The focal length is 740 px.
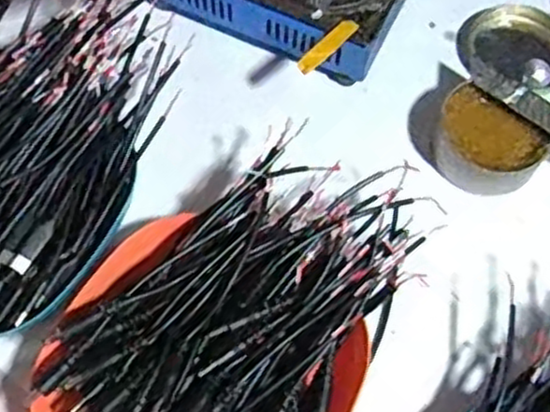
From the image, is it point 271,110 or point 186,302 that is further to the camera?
point 271,110

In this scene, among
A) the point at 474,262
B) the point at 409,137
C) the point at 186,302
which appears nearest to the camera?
the point at 186,302

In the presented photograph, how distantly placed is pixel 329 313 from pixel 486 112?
15.5cm

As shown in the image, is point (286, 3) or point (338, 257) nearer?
point (338, 257)

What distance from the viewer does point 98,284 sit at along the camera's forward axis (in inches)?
14.31

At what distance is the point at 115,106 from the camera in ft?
1.30

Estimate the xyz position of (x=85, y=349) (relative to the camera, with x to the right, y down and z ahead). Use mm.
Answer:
(-85, 65, 337)

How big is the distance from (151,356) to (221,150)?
5.42 inches

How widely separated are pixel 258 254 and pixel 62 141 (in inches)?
4.63

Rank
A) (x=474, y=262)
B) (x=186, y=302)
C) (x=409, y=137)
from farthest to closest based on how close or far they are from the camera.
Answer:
(x=409, y=137) > (x=474, y=262) > (x=186, y=302)

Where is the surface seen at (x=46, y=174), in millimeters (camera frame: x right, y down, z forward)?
(-115, -16, 379)

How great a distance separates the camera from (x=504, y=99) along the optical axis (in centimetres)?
41.6

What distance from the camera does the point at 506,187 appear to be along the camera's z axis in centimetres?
42.2

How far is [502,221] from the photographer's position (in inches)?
16.24

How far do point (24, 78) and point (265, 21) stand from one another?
0.14m

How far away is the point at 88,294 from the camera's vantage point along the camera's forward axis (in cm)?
35.9

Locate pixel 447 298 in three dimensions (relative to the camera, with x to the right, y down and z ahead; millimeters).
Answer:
(92, 49, 391)

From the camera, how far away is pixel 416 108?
0.45 meters

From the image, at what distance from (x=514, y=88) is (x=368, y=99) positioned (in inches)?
3.37

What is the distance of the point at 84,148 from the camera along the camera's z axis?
1.265ft

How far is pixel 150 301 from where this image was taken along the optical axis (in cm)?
34.9

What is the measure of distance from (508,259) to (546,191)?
5.1cm

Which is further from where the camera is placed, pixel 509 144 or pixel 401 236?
pixel 509 144
